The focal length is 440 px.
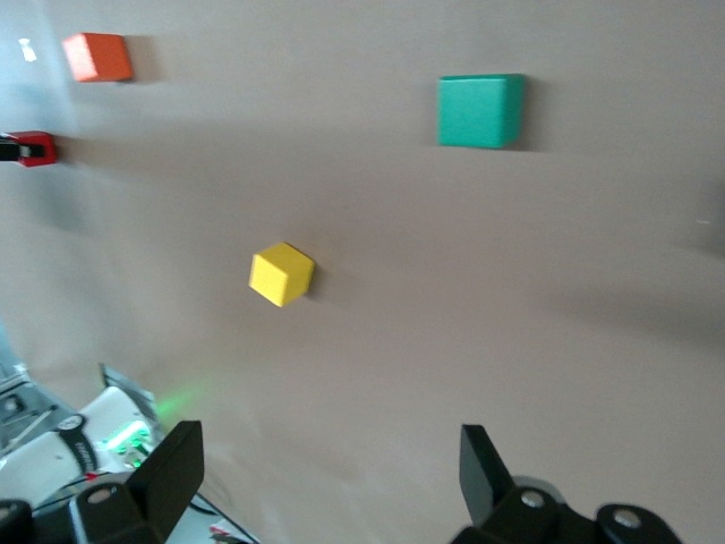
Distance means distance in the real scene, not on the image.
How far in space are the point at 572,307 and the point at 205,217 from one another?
47.0 cm

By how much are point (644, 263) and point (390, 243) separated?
224 millimetres

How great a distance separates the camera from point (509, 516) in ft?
0.324

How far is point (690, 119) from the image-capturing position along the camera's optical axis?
289 millimetres

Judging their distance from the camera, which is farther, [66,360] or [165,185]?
[66,360]

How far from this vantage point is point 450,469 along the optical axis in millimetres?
525

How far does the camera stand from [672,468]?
1.246 feet

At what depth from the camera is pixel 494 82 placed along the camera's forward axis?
298mm

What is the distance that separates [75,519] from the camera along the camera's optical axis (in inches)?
3.87

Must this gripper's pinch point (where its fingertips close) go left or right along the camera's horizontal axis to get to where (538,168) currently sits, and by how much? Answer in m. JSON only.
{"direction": "right", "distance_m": 0.150}

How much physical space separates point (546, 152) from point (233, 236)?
15.81 inches

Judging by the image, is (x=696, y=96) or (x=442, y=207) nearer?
(x=696, y=96)

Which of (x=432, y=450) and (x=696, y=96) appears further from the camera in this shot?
(x=432, y=450)

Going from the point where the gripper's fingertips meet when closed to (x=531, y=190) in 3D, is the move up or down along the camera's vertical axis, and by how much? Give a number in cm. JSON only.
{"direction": "up", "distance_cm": 12.8}

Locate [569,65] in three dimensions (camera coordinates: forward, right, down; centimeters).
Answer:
(31.4, 14.7, -15.1)

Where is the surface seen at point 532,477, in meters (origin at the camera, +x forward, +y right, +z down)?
(0.463, 0.178, 0.217)

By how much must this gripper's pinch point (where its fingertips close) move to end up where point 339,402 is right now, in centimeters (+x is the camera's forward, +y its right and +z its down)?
(42.7, -2.5, 11.4)

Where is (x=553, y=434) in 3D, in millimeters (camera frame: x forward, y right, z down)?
(432, 186, 160)

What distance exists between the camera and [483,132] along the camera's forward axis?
0.313m

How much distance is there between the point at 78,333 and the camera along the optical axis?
39.84 inches

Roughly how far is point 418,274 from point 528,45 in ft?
0.728

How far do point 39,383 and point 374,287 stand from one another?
1.367m

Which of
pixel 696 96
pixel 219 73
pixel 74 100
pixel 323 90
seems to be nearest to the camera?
pixel 696 96

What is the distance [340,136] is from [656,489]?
1.455 ft

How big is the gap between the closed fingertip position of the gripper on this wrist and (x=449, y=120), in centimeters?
24.7

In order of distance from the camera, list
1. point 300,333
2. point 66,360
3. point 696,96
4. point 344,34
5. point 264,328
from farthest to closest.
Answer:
point 66,360 > point 264,328 > point 300,333 > point 344,34 > point 696,96

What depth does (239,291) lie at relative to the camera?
0.620 metres
